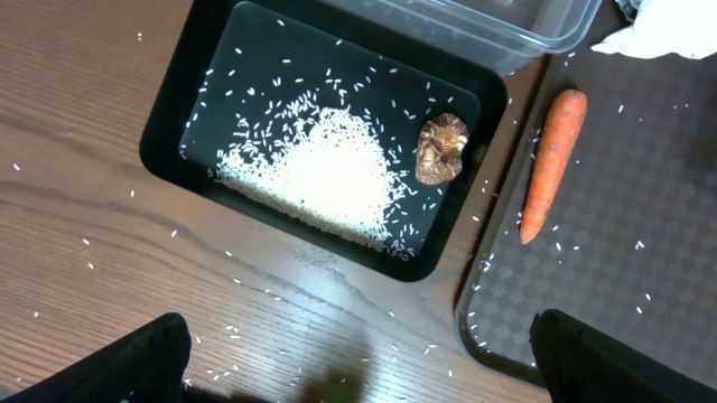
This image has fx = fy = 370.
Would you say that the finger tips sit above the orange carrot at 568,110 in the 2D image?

no

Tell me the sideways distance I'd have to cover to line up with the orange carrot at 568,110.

17 cm to the right

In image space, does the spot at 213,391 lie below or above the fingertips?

below

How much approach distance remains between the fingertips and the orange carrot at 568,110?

~23 cm

